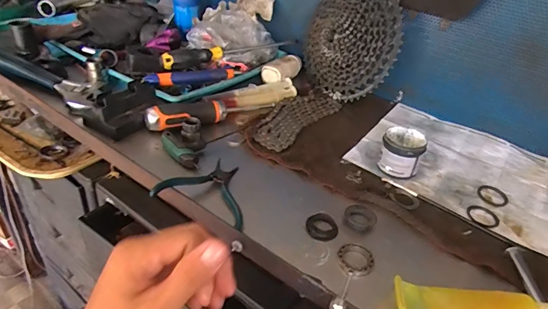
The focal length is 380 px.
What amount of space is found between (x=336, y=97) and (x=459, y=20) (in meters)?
0.216

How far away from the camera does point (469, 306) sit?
334 mm

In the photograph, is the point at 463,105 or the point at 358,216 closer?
the point at 358,216

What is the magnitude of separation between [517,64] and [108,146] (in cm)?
57.8

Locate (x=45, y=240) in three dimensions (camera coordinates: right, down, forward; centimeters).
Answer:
(-56.7, 21.3, 94.1)

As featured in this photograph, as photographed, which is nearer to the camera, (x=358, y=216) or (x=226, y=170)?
(x=358, y=216)

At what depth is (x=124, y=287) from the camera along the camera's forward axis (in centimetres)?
26.1

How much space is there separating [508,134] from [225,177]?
1.460 ft

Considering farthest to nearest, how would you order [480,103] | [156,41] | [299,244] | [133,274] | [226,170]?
[156,41] → [480,103] → [226,170] → [299,244] → [133,274]

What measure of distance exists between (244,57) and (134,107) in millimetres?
233

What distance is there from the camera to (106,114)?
51.0cm

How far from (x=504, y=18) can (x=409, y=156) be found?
0.243 m

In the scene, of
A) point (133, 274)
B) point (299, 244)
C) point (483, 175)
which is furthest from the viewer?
point (483, 175)

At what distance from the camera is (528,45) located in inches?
20.43

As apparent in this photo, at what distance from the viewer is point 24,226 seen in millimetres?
1157

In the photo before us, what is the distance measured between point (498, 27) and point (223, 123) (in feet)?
1.357

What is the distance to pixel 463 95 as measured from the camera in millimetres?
604

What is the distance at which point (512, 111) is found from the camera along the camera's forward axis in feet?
1.868

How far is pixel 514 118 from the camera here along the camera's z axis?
0.573 m

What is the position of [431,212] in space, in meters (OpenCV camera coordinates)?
(0.186, 0.068, 0.447)

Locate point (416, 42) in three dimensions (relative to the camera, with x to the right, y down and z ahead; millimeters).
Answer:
(225, -176, 598)

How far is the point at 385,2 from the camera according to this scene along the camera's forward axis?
57.5cm

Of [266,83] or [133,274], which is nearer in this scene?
[133,274]
